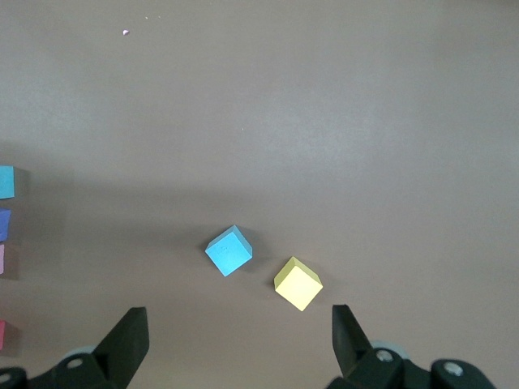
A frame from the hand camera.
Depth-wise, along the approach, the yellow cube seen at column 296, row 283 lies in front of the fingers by 376 mm.
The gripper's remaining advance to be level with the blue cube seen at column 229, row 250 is 378 mm.
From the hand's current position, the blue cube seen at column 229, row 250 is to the left.
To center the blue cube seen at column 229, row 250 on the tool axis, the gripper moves 41 mm to the left and 81 mm down.
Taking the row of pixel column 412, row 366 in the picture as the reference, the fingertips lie above it.
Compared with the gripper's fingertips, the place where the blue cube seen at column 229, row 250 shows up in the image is higher.
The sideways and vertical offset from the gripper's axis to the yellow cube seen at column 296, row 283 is 76 mm to the right and 139 mm down.
